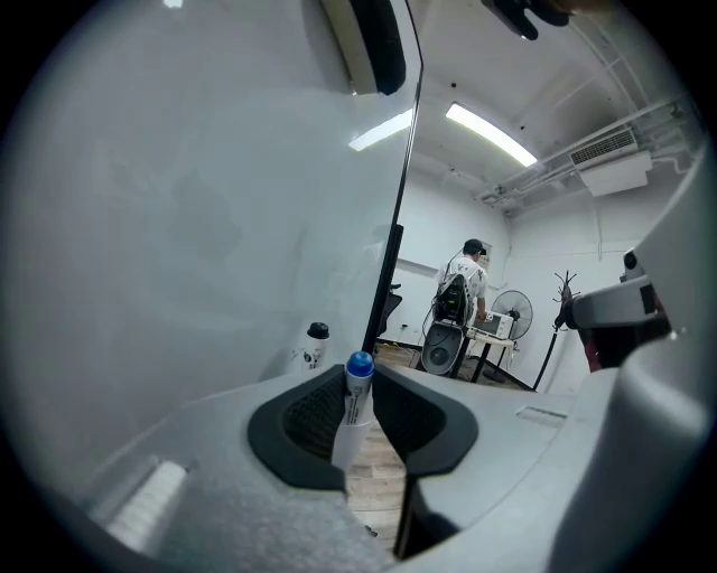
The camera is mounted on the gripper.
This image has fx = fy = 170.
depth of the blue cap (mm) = 96
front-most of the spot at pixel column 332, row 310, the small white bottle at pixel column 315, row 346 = small white bottle at pixel column 315, row 346
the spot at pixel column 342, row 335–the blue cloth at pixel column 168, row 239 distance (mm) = not in view
